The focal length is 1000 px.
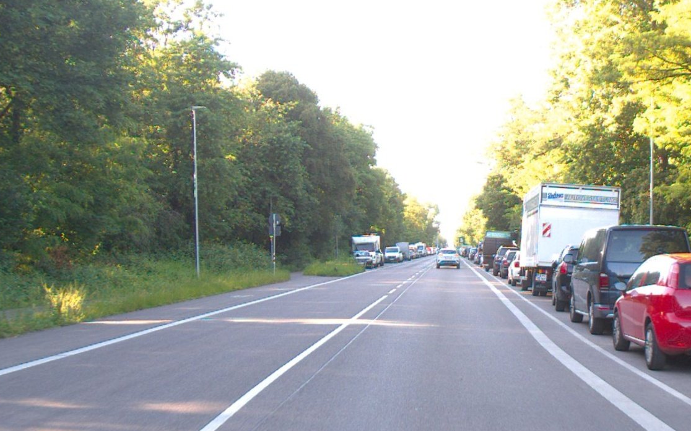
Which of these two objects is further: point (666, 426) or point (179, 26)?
point (179, 26)

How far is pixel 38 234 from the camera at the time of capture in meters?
36.0

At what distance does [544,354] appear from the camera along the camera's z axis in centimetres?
1464

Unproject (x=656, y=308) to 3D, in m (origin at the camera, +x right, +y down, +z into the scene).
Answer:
(4.07, 1.16, 12.82)

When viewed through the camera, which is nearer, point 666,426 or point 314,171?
point 666,426

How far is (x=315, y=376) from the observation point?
11988 mm

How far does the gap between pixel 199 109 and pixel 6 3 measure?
872 inches

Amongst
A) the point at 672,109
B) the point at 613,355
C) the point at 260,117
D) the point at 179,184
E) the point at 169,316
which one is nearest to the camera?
the point at 613,355

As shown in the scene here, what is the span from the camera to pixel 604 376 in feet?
39.5

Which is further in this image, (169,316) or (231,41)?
(231,41)

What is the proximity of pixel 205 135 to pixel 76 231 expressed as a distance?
18.9 metres

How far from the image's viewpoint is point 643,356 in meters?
14.5

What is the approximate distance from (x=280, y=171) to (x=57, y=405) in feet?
208

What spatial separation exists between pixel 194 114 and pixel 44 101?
27050 mm

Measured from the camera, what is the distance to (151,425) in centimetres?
883

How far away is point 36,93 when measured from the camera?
30.6m

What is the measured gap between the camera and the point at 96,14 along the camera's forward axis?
3197cm

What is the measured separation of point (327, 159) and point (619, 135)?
122ft

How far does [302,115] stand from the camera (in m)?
78.2

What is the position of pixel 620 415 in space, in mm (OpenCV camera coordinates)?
(2616, 1816, 9306)

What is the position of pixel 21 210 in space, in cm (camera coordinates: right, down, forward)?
(-1020, -14, 3275)

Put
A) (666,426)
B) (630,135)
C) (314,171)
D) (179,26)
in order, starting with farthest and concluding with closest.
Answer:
(314,171), (179,26), (630,135), (666,426)

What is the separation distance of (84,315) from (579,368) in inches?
572
